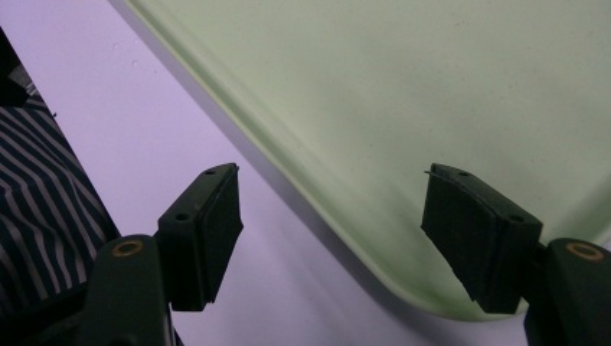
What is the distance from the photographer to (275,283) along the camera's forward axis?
0.13 metres

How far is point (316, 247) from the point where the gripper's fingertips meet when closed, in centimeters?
2.8

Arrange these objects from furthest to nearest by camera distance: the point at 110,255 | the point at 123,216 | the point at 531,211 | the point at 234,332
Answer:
the point at 123,216, the point at 234,332, the point at 531,211, the point at 110,255

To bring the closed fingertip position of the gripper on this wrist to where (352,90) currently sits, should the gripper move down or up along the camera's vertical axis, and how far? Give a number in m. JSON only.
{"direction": "up", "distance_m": 0.043}

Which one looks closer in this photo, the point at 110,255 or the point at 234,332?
the point at 110,255

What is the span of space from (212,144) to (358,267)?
0.09 m

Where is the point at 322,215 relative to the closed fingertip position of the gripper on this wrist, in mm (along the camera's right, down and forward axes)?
(-2, 9, 5)

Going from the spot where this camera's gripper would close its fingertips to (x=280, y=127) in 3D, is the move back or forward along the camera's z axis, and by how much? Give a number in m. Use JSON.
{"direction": "forward", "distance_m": 0.029}

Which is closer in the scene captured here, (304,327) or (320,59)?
(304,327)

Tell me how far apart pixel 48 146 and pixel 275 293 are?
18.4 centimetres

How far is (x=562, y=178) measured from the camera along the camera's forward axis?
10.7 centimetres

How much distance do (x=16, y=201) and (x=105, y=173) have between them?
0.07 m

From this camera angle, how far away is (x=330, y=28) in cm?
14.7

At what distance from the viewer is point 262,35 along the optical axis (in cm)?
15.7

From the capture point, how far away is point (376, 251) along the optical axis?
0.381 ft

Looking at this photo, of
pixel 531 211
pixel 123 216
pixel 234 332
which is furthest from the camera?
pixel 123 216

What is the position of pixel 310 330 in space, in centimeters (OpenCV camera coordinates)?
(0.2, 6.1, 12.1)

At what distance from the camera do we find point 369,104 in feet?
0.44

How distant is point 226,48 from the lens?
16.1 cm

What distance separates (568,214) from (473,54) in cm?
6.9

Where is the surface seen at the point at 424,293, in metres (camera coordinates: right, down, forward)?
(0.042, 0.042, 0.109)

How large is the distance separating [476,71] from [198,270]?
0.12 meters

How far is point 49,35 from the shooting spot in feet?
0.66

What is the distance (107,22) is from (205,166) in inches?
4.82

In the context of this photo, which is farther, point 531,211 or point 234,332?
point 234,332

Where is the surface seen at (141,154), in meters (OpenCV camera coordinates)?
(-0.085, -0.009, 0.162)

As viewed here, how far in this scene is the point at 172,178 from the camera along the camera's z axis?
15.4 centimetres
